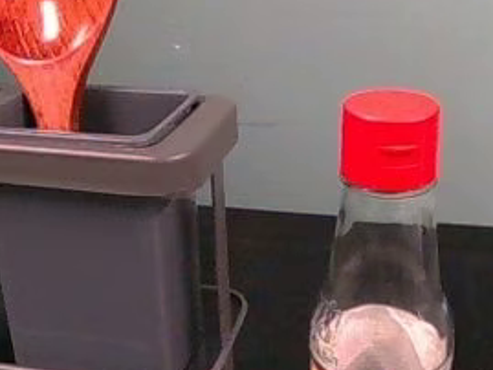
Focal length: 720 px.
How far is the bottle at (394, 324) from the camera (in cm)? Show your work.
Real span ≈ 4.4 cm
Edges: (312, 324), (451, 324)
Apparent span = 451 − 312 = 139 px
Distance = focal length × real span / apparent span = 720 × 4.4 / 139 = 22.8 cm
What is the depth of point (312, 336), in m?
0.235
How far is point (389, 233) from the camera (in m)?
0.213
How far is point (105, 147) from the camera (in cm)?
20.4
